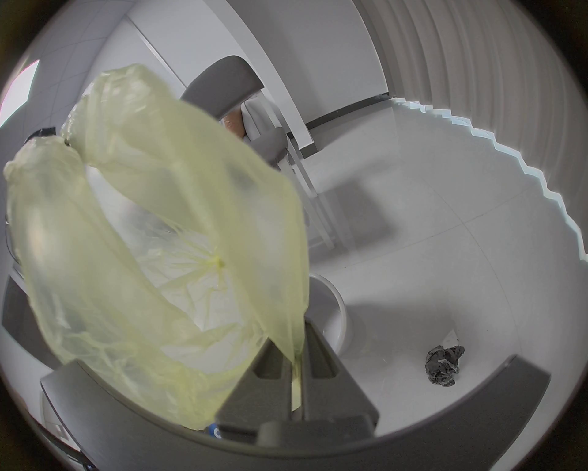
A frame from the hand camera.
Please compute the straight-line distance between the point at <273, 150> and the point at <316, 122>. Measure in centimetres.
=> Going straight from the point at <273, 150> to the point at <316, 122> covers 171.3 cm.
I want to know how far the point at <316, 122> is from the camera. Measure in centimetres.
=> Measured from the camera, the point at <316, 122> is 160.5 cm away.
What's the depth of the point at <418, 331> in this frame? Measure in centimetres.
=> In this image, the depth of the point at <418, 331> is roughly 33.4 cm.
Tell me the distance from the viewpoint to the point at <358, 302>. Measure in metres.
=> The point at <358, 302> appears at a camera distance of 0.474 m.
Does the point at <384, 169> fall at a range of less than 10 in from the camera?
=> No
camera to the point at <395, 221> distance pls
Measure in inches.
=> From the lens, the point at <395, 221> is about 22.1 in away.
